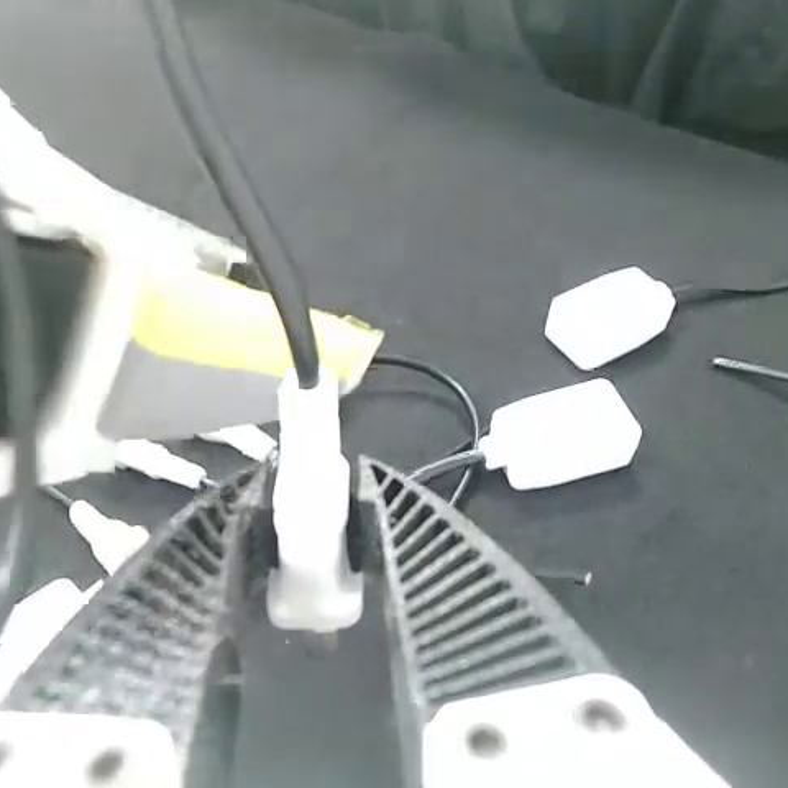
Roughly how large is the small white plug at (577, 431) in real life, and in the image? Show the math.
True size ≈ 5.6 cm
Edges: (484, 457), (633, 416)
Apparent size = √((633 - 484)² + (457 - 416)²) = 155 px
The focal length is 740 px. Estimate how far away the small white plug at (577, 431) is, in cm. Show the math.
Distance from the camera = focal length × true size / apparent size = 740 × 5.6 / 155 = 26.7 cm
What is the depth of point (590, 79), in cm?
45.8
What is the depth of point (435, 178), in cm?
40.8
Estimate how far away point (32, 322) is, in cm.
11.8
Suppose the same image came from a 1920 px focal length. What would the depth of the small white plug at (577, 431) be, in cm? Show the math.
Distance from the camera = focal length × true size / apparent size = 1920 × 5.6 / 155 = 69.4 cm
